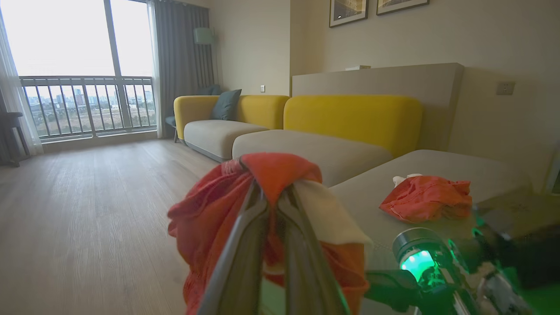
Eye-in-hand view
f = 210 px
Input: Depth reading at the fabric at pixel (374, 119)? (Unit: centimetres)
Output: 142.8 centimetres
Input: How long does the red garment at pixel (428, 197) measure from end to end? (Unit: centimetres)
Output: 22.6 centimetres
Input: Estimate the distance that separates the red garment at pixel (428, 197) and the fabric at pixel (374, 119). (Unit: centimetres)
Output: 101.8 centimetres
